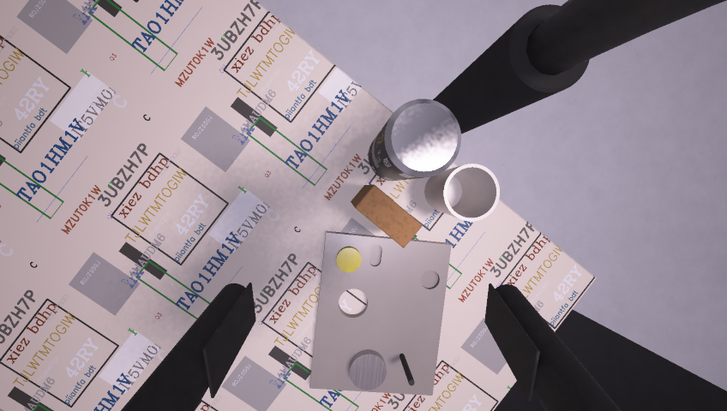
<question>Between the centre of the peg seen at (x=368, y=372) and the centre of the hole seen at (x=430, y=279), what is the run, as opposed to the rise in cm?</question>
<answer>Approx. 11.7 centimeters</answer>
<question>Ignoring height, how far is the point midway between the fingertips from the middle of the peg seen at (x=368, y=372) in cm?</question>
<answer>Approx. 15.3 centimeters</answer>
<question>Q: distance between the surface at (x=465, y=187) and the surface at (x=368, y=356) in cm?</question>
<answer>Approx. 20.8 centimeters</answer>
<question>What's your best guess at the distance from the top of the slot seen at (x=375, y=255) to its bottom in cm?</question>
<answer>Approx. 0.5 centimeters</answer>
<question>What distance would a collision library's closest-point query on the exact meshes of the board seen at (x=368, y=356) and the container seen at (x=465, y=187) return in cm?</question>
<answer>Approx. 3.4 centimeters</answer>
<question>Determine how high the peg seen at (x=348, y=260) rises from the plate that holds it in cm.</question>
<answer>Approx. 0.8 centimeters</answer>
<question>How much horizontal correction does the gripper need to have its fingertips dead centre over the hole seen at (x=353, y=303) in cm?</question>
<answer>Approx. 8.0 centimeters</answer>
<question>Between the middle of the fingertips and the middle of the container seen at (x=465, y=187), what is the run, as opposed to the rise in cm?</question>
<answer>Approx. 11.1 centimeters</answer>
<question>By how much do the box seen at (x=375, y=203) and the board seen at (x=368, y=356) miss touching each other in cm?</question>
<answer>Approx. 0.7 centimeters</answer>
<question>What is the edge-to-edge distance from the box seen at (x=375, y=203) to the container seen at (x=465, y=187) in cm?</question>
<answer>Approx. 3.1 centimeters</answer>
